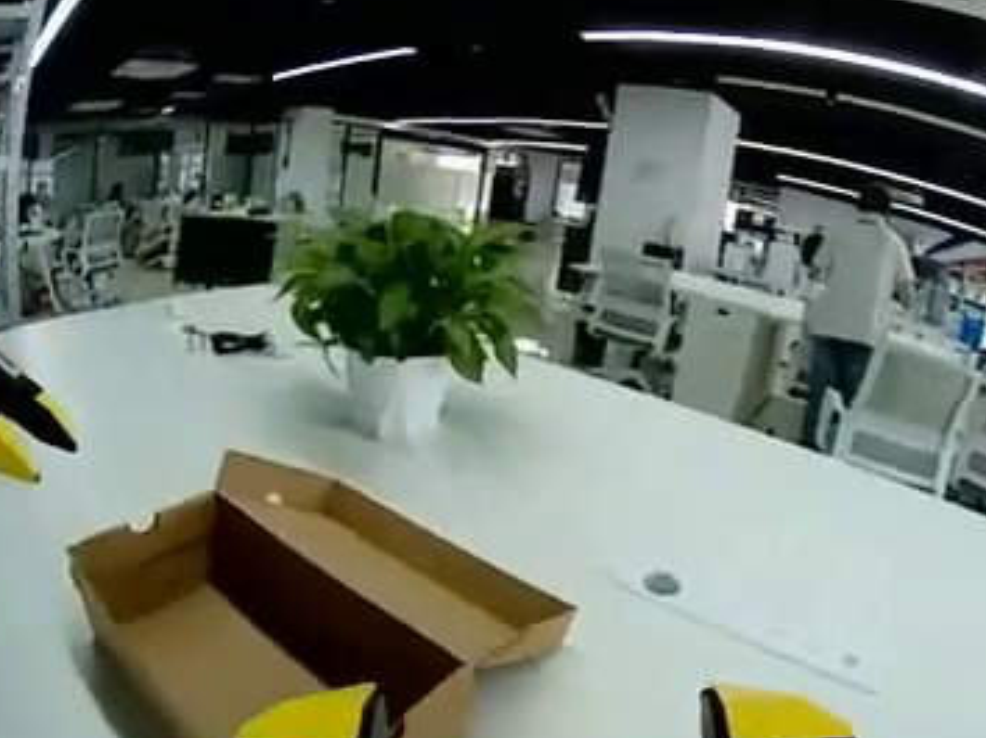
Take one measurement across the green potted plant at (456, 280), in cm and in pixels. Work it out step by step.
Physical span ≈ 28.7 cm
Endpoints: (343, 349), (522, 241)
Span in pixels = √((522 − 343)² + (349 − 241)²) = 209 px
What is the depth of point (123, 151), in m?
4.67
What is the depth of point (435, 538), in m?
0.54
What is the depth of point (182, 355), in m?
1.05
